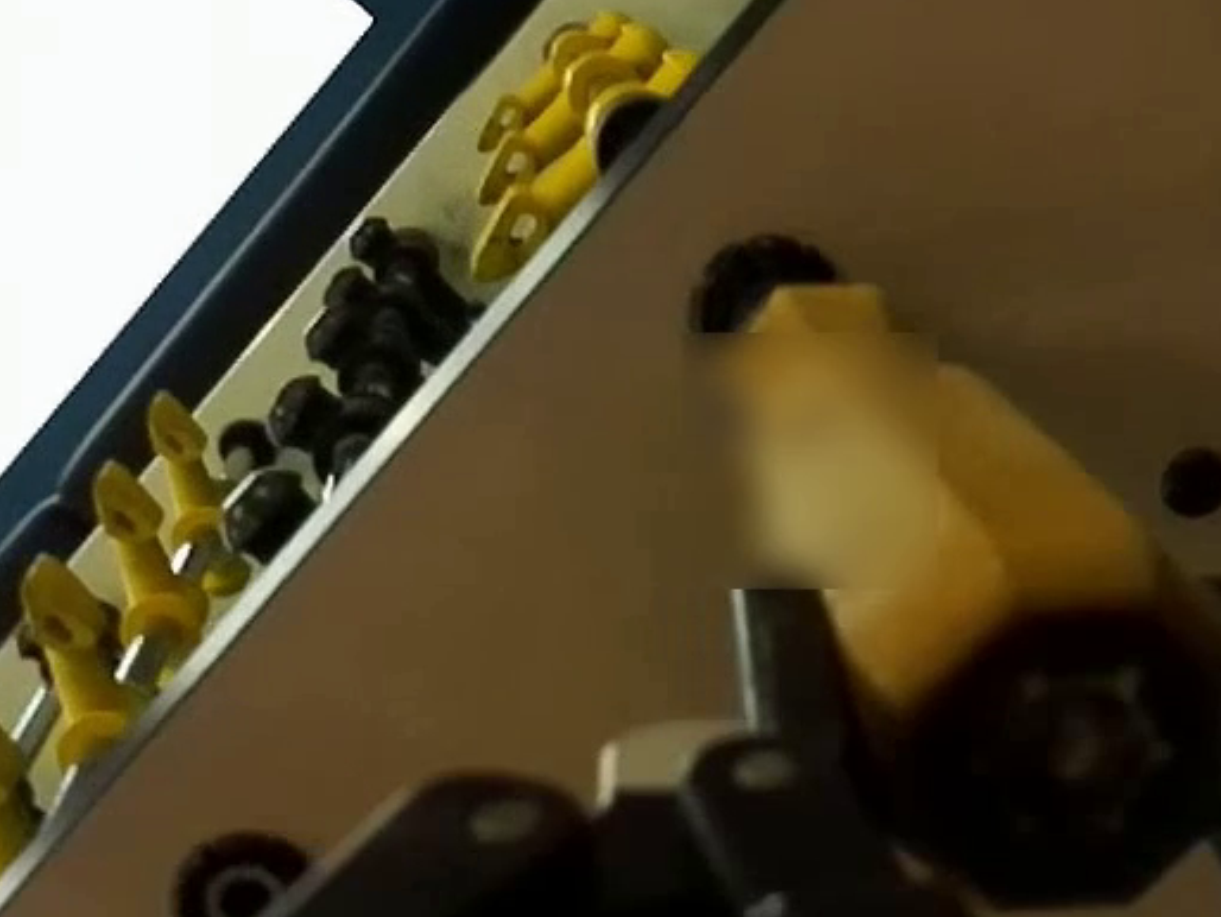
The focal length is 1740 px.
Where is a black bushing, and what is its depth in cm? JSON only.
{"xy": [768, 262], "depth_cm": 30.0}
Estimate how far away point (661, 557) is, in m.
0.314
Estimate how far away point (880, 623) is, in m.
0.148
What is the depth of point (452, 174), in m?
0.892
